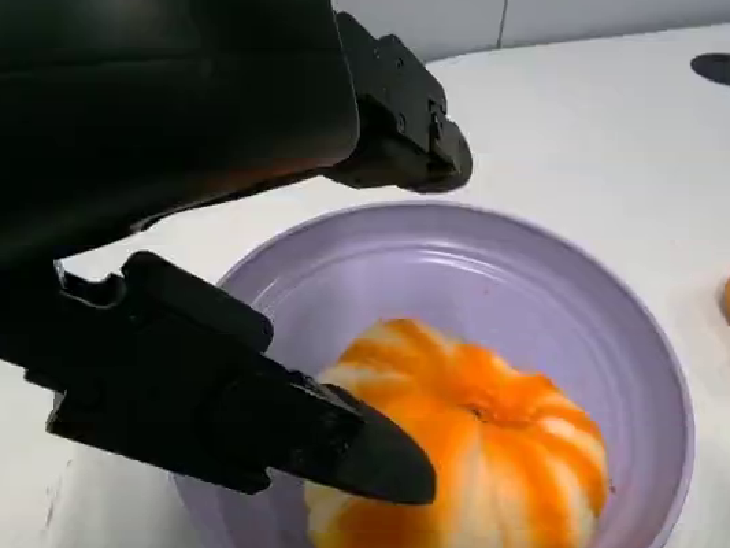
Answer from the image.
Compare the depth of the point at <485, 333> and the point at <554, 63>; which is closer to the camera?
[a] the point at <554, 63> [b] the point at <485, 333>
[b] the point at <485, 333>
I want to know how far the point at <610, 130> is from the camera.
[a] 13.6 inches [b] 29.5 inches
[a] 13.6 inches
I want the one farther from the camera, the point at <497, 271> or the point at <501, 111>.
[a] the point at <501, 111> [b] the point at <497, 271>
[a] the point at <501, 111>
